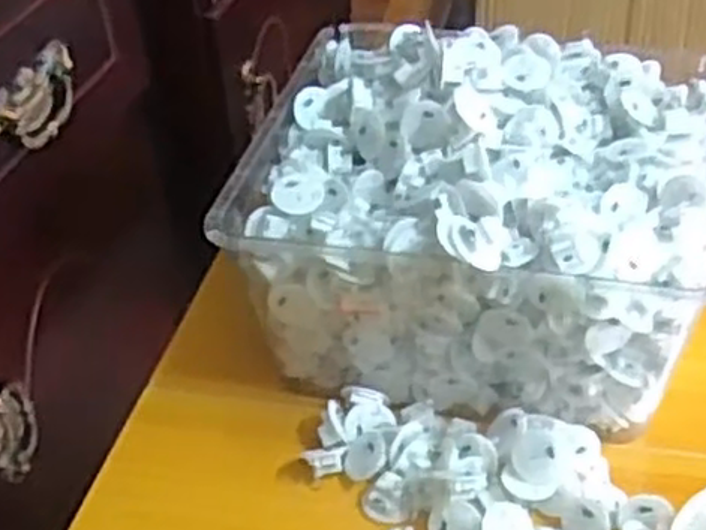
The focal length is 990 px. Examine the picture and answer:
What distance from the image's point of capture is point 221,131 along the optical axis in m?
0.805

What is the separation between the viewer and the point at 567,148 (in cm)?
65.7

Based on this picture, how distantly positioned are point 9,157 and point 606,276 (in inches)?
13.71

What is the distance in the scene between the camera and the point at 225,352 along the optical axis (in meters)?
0.708

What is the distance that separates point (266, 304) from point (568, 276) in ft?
0.635

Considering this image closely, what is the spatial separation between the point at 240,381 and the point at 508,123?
0.255 metres

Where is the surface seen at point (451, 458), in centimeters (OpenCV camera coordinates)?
(6.1, 11.9, 59.9)

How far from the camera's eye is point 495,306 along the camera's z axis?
1.880 ft

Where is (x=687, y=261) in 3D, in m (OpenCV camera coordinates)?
(0.194, -0.002, 0.563)

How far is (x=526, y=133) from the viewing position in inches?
25.51

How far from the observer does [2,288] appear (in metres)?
0.626

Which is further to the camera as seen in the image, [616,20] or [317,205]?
[616,20]

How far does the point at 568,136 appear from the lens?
2.206ft

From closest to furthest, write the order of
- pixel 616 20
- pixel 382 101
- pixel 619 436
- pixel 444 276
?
pixel 444 276, pixel 619 436, pixel 382 101, pixel 616 20

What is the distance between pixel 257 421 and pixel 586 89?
1.075 feet

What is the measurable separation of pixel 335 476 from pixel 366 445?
28 mm

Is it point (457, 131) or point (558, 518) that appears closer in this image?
point (558, 518)

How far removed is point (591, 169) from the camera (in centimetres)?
64.6

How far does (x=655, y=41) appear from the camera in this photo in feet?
2.909

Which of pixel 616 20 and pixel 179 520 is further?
pixel 616 20

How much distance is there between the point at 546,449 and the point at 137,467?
0.863ft

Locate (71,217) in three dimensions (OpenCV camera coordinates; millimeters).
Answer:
(-190, -32, 681)

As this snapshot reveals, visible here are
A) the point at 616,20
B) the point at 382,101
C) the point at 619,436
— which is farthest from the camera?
the point at 616,20
